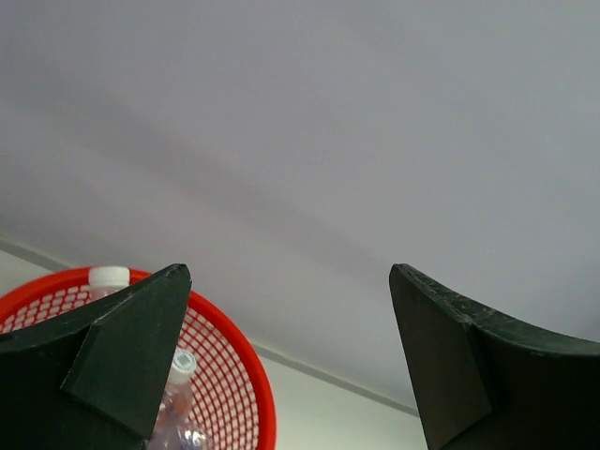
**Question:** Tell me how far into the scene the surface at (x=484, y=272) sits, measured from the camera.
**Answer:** 72.3 centimetres

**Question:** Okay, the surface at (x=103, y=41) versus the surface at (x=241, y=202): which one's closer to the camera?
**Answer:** The surface at (x=103, y=41)

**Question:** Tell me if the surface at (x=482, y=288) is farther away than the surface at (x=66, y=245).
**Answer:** Yep

